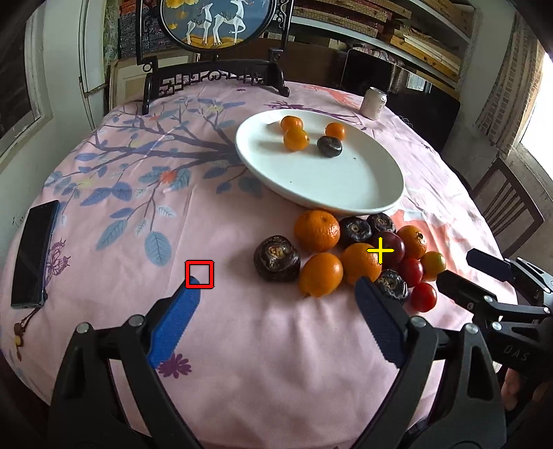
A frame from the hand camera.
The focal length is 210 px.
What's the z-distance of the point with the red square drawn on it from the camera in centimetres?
17.5
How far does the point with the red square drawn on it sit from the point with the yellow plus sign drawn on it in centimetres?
17.1
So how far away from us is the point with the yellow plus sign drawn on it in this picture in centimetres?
18.9
